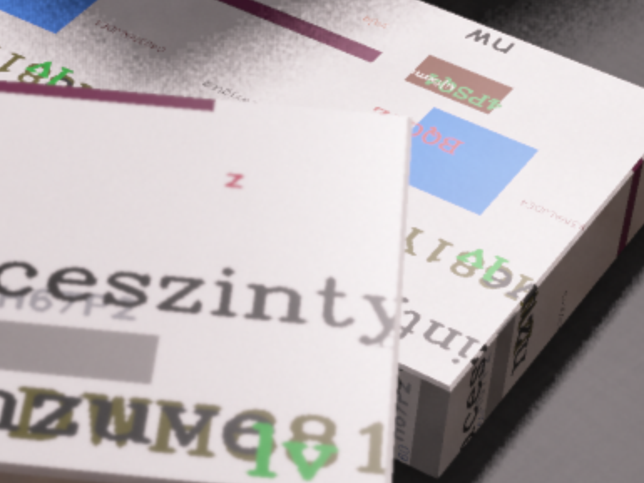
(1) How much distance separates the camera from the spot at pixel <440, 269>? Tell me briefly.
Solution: 51.8 cm or so.
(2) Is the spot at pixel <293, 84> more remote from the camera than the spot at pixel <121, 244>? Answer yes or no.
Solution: yes
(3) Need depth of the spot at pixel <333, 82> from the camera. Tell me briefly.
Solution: Estimated at 56.8 cm.
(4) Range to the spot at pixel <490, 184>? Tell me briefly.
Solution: Maybe 54.2 cm.
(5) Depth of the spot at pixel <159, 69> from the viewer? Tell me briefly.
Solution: 56.8 cm or so.
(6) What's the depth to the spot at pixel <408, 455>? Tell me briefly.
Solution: The camera is 50.9 cm from the spot at pixel <408, 455>.
